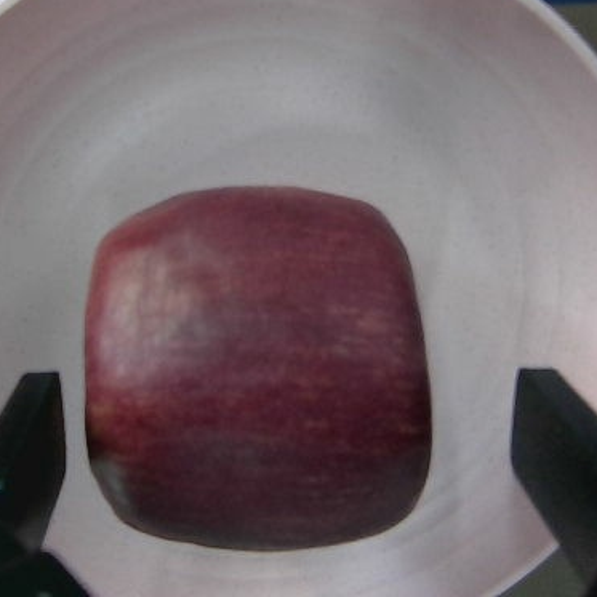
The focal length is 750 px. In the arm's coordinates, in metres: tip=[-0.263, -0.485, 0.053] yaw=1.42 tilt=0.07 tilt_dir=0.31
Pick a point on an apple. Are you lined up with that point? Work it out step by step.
Apple: pixel (256, 376)
Spot straight below the gripper: (286, 391)
Error right in the picture ~ -0.008 m
Error up in the picture ~ 0.018 m
Picture right, in the arm's axes = (cos(yaw), sin(yaw)) = (cos(1.42), sin(1.42)) = (0.150, 0.989)
Picture up, in the arm's axes = (-sin(yaw), cos(yaw)) = (-0.989, 0.150)
Move = error right * picture right + error up * picture up = -0.008 * (0.150, 0.989) + 0.018 * (-0.989, 0.150) = (-0.019, -0.005) m
New position = tip + move = (-0.263, -0.485) + (-0.019, -0.005) = (-0.282, -0.490) m
Distance to move = sqrt((-0.019)**2 + (-0.005)**2) = 0.01965 m
Lined up (within 0.02 m)? 0.01965 < 0.02, so yes
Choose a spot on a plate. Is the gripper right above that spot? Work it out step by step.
Plate: pixel (332, 52)
Spot straight below the gripper: (286, 391)
Error right in the picture ~ 0.014 m
Error up in the picture ~ 0.068 m
Picture right, in the arm's axes = (cos(yaw), sin(yaw)) = (cos(1.42), sin(1.42)) = (0.150, 0.989)
Picture up, in the arm's axes = (-sin(yaw), cos(yaw)) = (-0.989, 0.150)
Move = error right * picture right + error up * picture up = 0.014 * (0.150, 0.989) + 0.068 * (-0.989, 0.150) = (-0.065, 0.024) m
New position = tip + move = (-0.263, -0.485) + (-0.065, 0.024) = (-0.328, -0.461) m
Distance to move = sqrt((-0.065)**2 + 0.024**2) = 0.069 m
Lined up (within 0.02 m)? 0.069 >= 0.02, so no
